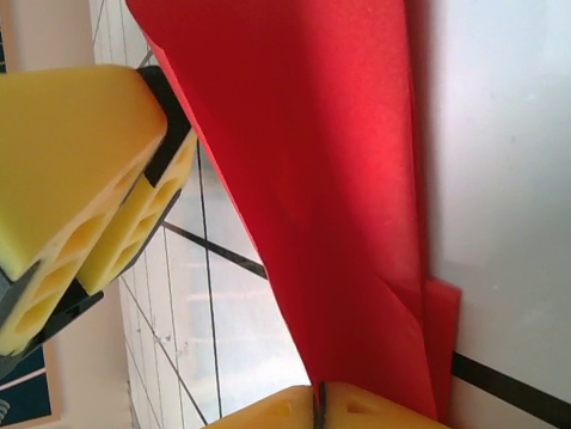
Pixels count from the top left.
Relative to the camera, pixel column 79, row 179 sits at a depth of 8.6 cm.
Looking through the camera, pixel column 302, row 422 is about 7.2 cm away.
Pixel column 413, row 192 sits 7.5 cm from the camera.
Seen from the camera, pixel column 473, row 105 lies at a depth of 6.5 cm.
The depth of pixel column 435, row 106 is 7.2 cm.
